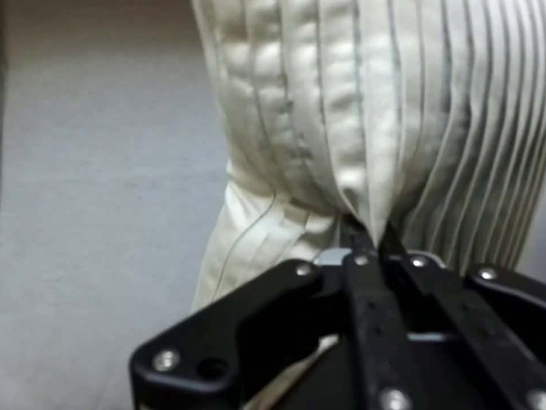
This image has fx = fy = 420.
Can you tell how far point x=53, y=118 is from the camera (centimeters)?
58.0 centimeters
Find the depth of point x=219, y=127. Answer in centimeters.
55.6 centimeters
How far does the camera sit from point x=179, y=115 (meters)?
0.562 meters
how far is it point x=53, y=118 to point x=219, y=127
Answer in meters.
0.232 meters
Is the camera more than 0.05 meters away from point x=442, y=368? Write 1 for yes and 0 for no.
1
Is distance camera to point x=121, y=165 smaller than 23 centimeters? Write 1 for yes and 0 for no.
0
